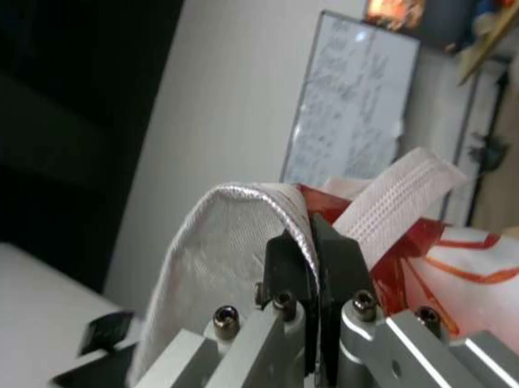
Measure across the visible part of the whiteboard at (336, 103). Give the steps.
Actual size ~ 85.3 cm
Edges: (301, 95), (402, 120)
Size in pixels = sqrt((402 - 301)**2 + (120 - 95)**2) = 104 px
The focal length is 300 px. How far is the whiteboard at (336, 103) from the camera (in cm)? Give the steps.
Distance = focal length * actual size / size in pixels = 300 * 85.3 / 104 = 246.1 cm
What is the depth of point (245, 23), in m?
2.603
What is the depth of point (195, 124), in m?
2.585
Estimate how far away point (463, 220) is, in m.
2.522
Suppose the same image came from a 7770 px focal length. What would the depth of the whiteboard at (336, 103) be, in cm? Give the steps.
Distance = focal length * actual size / size in pixels = 7770 * 85.3 / 104 = 6372.9 cm
